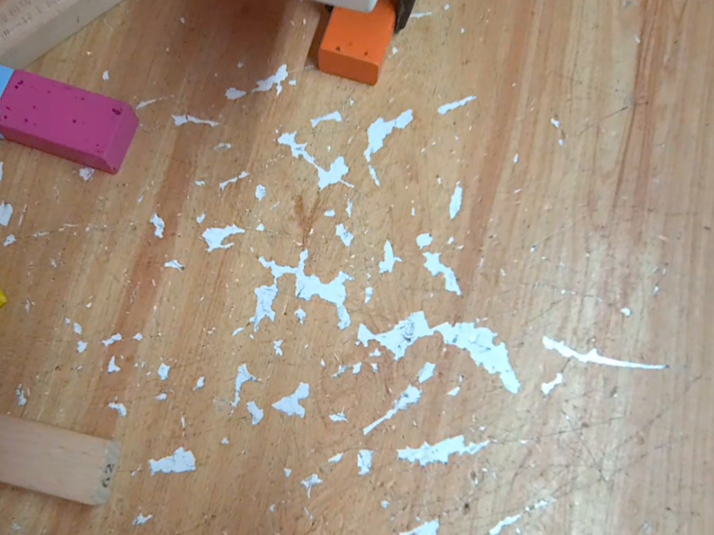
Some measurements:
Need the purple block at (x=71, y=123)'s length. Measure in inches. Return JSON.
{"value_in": 2.5}
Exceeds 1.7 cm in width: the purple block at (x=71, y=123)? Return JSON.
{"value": true}
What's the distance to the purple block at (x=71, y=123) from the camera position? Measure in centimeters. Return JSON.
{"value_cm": 25.8}
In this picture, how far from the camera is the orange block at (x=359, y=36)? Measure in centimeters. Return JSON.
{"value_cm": 26.2}
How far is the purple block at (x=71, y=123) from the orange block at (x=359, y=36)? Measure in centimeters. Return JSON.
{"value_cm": 13.9}
